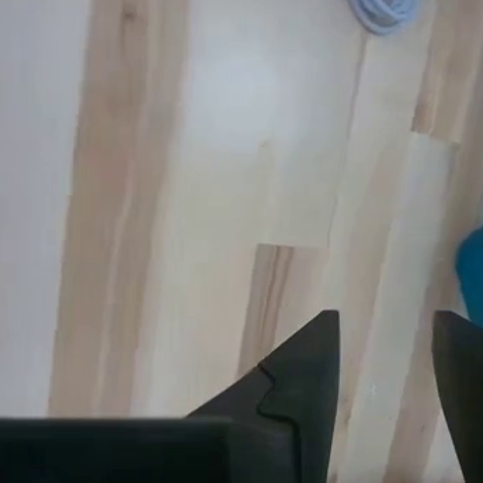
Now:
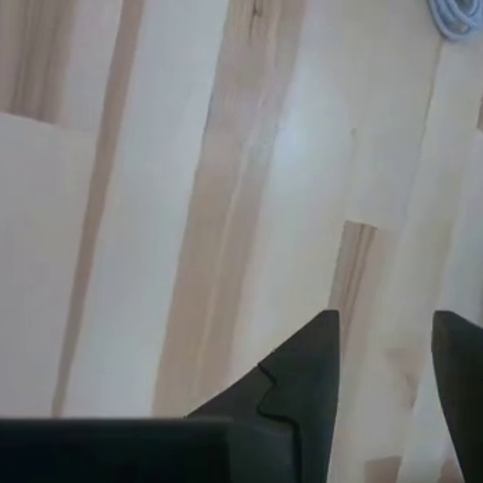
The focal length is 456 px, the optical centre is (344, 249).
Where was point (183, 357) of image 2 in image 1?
[76, 401]
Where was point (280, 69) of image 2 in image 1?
[165, 81]
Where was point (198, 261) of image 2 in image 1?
[83, 301]
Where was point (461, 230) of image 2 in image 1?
[396, 241]
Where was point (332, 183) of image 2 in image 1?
[239, 203]
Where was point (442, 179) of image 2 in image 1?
[373, 187]
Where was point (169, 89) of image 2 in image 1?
[25, 113]
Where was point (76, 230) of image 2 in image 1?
out of view
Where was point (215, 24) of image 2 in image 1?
[77, 33]
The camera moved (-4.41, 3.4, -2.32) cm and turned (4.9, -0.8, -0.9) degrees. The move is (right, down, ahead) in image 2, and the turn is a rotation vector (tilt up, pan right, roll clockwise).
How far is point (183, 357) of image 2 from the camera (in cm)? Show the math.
In image 1: (76, 401)
Lens distortion: small
Without the rotation = (76, 401) rotated by (-4.9, 0.8, 0.9) degrees = (73, 440)
Shift in x = 73 - 183 = -110 px
Pixels from centre = 73 - 344 = -271 px
Depth = (focal length × move right - pixels from centre × move ahead) / shift = (456 × (-4.41) - (-271) × (-2.32)) / (-110) = (-2010.96 - 628.72) / (-110) = -2639.68 / (-110) = 24.0 cm
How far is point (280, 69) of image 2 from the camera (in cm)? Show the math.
In image 1: (165, 81)
Lens distortion: small
Without the rotation = (165, 81) rotated by (-4.9, 0.8, 0.9) degrees = (179, 122)
Shift in x = 179 - 280 = -101 px
Pixels from centre = 179 - 344 = -165 px
Depth = (focal length × move right - pixels from centre × move ahead) / shift = (456 × (-4.41) - (-165) × (-2.32)) / (-101) = (-2010.96 - 382.8) / (-101) = -2393.76 / (-101) = 23.7 cm
